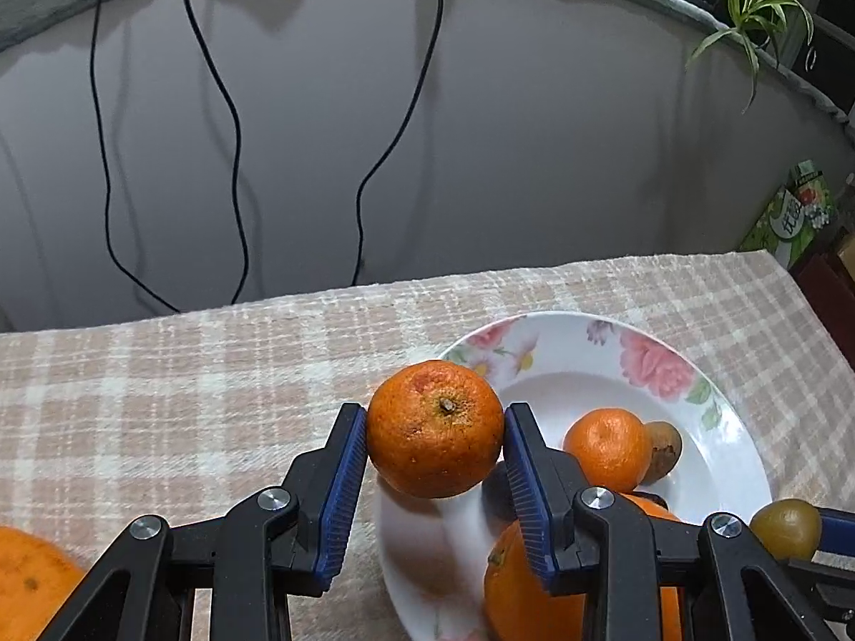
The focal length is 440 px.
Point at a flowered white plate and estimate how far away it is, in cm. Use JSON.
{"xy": [724, 457], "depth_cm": 16.9}
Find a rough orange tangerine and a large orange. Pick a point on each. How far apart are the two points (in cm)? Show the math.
Rough orange tangerine: pixel (434, 430), depth: about 10.5 cm
Large orange: pixel (535, 622), depth: about 9.3 cm
Difference across the image: about 6.1 cm
Depth difference = 10.5 - 9.3 = 1.2 cm
Total distance = sqrt(difference across the image^2 + depth difference^2) = sqrt(6.1^2 + 1.2^2) = 6.2 cm
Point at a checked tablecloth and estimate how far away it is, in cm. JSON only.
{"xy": [123, 393], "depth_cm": 15.7}
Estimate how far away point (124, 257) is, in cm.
34.6
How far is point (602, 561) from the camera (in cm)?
6.2
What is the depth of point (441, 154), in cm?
39.3
